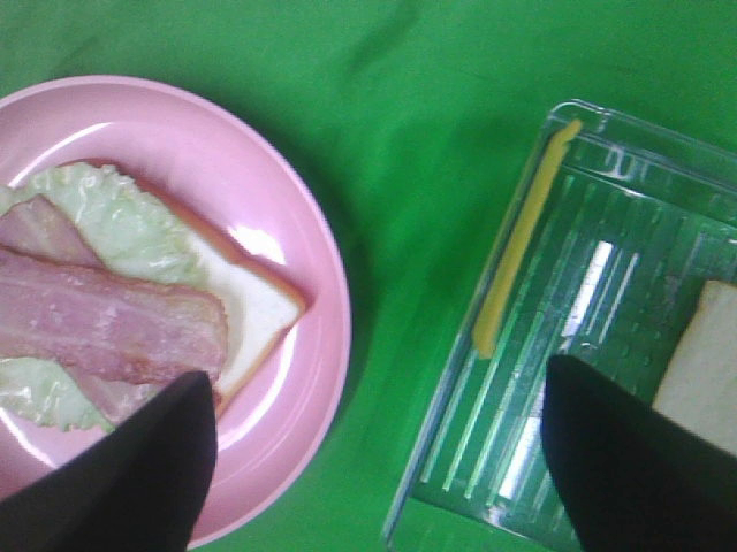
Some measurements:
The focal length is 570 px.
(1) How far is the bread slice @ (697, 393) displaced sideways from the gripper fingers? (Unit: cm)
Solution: Right 15 cm
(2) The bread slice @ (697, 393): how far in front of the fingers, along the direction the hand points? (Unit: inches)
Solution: 5 in
